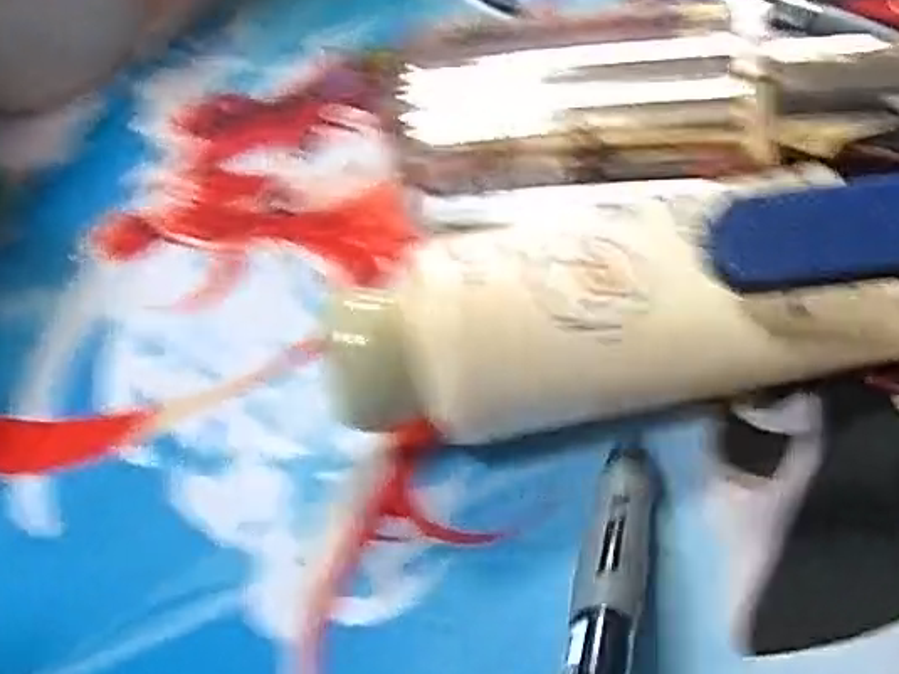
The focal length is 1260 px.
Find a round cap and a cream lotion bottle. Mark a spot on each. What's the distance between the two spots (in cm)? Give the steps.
Round cap: pixel (365, 331), depth ≈ 21.9 cm
Cream lotion bottle: pixel (533, 323), depth ≈ 22.1 cm
Offset in the image plane ≈ 3.0 cm
Depth offset = 22.1 − 21.9 = 0.2 cm
Total distance = √(offset in the image plane² + depth offset²) = √(3.0² + 0.2²) = 3.0 cm
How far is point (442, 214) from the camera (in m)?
0.289
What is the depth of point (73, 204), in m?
0.335
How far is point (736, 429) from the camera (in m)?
0.236
